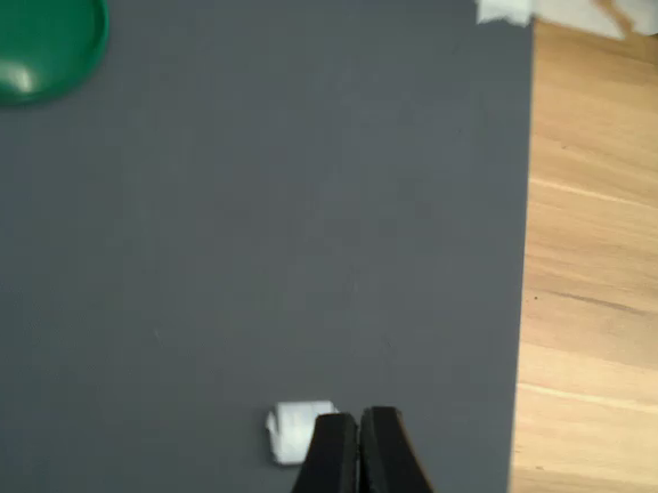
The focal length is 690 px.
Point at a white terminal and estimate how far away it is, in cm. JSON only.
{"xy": [297, 430], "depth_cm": 28.6}
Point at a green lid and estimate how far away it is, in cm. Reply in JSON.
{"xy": [29, 47], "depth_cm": 31.4}
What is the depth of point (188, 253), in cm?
30.5
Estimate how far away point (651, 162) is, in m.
0.388
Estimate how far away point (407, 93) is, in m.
0.362
